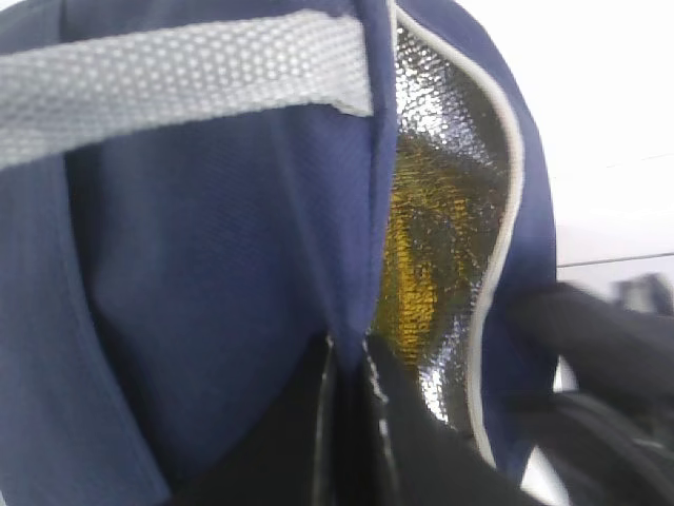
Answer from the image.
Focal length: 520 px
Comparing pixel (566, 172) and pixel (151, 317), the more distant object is pixel (566, 172).
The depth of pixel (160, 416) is 12cm.
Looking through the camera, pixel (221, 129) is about 11cm away.
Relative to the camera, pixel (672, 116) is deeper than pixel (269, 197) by 64cm.
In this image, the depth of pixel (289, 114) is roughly 10cm.
